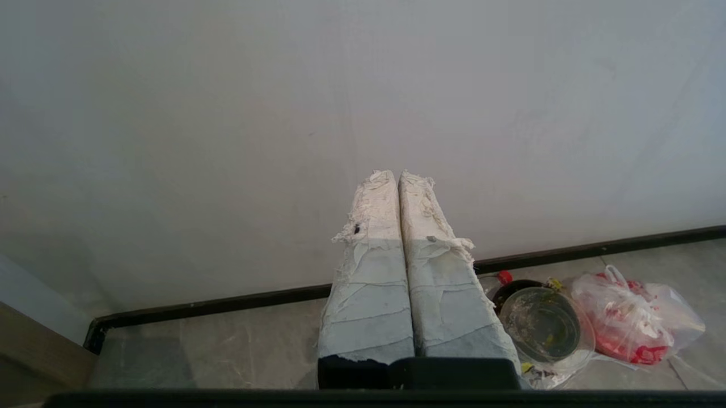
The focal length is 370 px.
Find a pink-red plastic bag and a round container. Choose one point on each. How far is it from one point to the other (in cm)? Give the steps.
Pink-red plastic bag: pixel (646, 322), depth ≈ 69.0 cm
Round container: pixel (548, 326), depth ≈ 72.5 cm
Difference in the image plane ≈ 17.3 cm
Depth difference = 72.5 - 69.0 = 3.5 cm
Straight-line distance = √(difference in the image plane² + depth difference²) = √(17.3² + 3.5²) = 17.7 cm
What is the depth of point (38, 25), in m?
0.402
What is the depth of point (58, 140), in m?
0.505
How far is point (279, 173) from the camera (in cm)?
59.8
